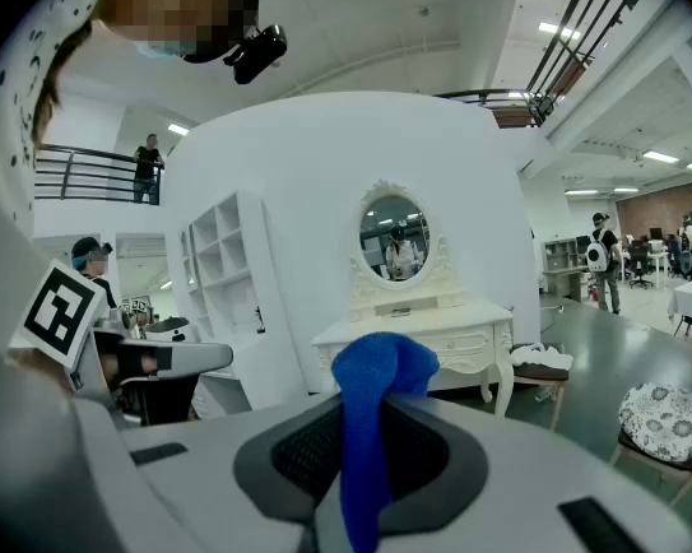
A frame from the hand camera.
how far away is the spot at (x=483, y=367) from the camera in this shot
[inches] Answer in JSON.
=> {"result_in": 26.2}
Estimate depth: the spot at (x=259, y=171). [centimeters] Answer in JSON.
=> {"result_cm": 155.2}
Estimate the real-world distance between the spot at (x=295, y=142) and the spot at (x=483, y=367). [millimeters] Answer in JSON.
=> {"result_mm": 1952}
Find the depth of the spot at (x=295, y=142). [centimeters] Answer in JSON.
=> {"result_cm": 140.9}
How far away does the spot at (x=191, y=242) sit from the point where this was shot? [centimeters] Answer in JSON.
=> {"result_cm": 165.5}
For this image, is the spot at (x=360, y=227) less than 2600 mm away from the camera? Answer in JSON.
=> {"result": true}
